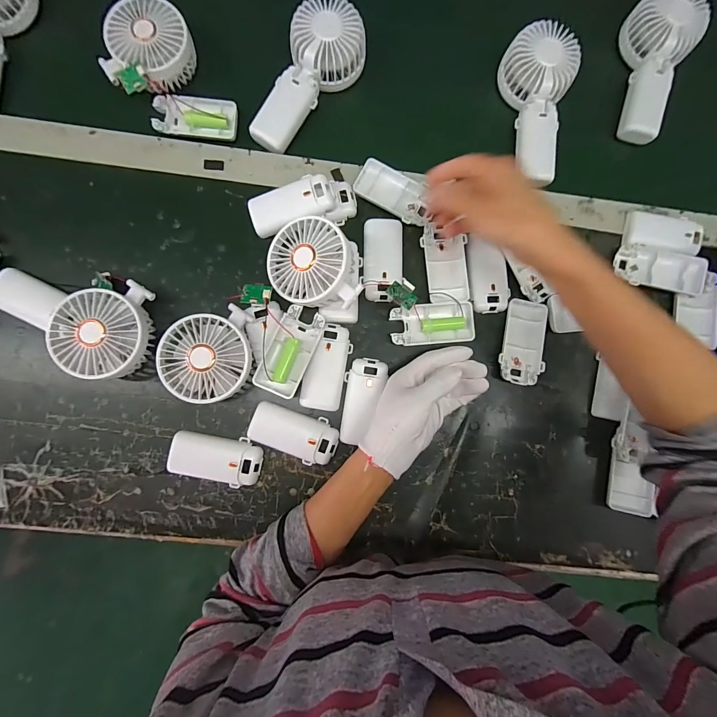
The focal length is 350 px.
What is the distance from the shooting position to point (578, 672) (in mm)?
207

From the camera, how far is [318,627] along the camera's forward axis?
0.238 m

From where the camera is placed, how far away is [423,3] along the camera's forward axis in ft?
1.483

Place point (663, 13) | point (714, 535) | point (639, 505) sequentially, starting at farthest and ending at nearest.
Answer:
point (663, 13) > point (639, 505) > point (714, 535)

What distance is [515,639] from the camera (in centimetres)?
22.2

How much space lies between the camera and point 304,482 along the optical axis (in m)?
0.376

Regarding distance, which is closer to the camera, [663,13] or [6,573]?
[663,13]

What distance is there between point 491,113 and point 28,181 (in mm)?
577

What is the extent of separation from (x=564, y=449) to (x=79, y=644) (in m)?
1.526

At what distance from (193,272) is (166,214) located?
7.5cm

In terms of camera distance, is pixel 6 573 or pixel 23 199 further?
pixel 6 573

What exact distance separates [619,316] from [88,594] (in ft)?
4.784

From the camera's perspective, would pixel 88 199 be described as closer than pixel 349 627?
No

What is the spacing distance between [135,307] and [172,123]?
0.242 m

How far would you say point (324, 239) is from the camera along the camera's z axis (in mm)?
341

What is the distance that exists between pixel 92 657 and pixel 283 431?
1.350m

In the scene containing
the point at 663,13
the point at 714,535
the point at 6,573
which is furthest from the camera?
the point at 6,573

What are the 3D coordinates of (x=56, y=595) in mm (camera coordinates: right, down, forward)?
(-919, 722, 1052)

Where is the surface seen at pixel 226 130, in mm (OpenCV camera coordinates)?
(-159, -275, 417)

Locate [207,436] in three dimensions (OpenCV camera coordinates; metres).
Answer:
(-0.163, 0.085, 0.374)

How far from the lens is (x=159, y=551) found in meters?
1.033

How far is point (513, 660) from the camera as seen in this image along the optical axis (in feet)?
0.689

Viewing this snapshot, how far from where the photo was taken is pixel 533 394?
403 millimetres
